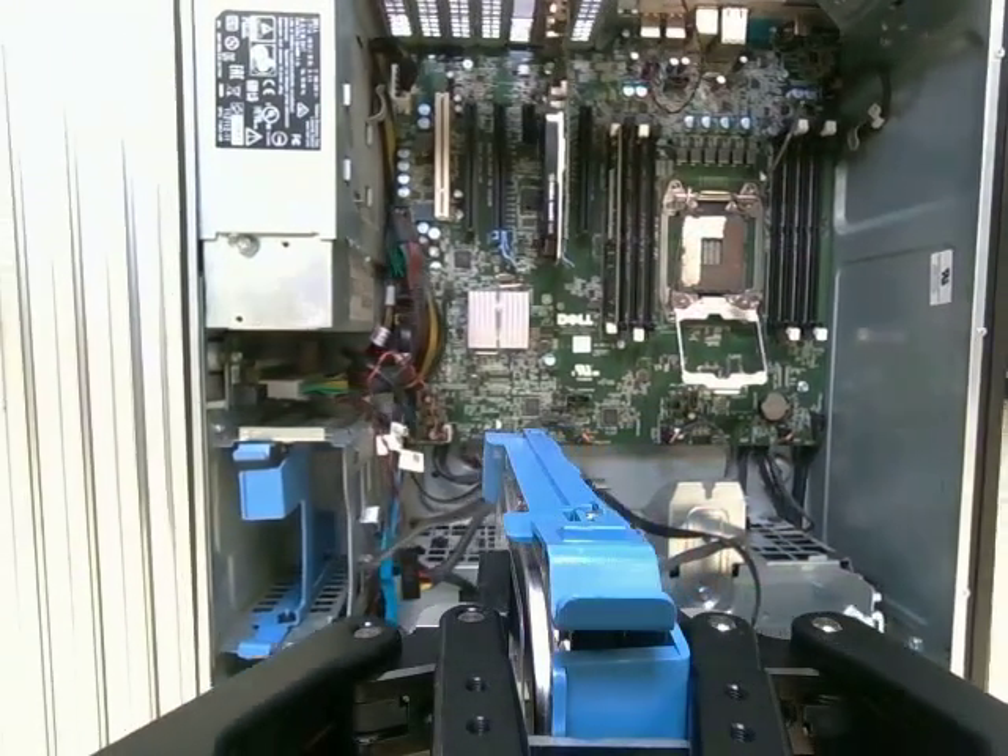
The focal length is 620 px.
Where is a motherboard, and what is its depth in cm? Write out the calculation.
Pixel: (618, 208)
Edges: (612, 44), (612, 443)
Apparent size = 443 − 44 = 399 px
Actual size ≈ 28.9 cm
Depth = focal length × actual size / apparent size = 620 × 28.9 / 399 = 44.9 cm
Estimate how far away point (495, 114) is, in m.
0.44
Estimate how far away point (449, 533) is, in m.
0.45
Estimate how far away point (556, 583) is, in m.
0.10
